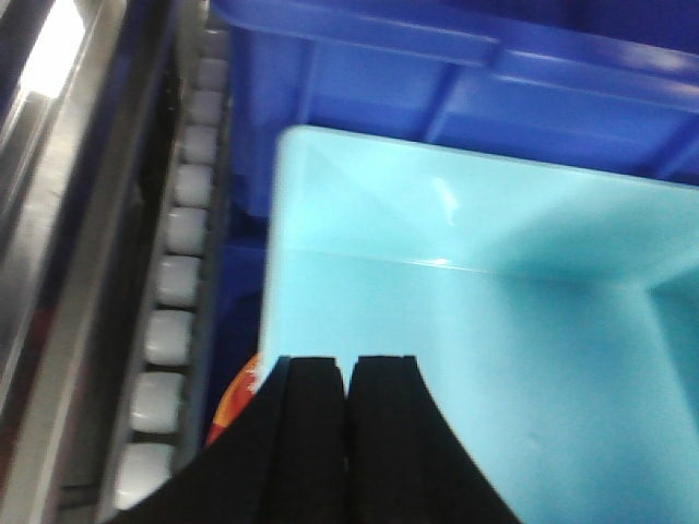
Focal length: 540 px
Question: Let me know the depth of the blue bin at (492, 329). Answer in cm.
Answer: 34.7 centimeters

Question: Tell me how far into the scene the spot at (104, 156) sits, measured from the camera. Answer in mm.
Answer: 382 millimeters

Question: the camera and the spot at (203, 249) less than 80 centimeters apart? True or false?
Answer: true

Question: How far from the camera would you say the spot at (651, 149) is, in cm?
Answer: 27.6 centimeters

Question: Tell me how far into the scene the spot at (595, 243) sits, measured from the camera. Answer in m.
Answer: 0.340 meters

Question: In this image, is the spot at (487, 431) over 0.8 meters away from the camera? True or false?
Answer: false

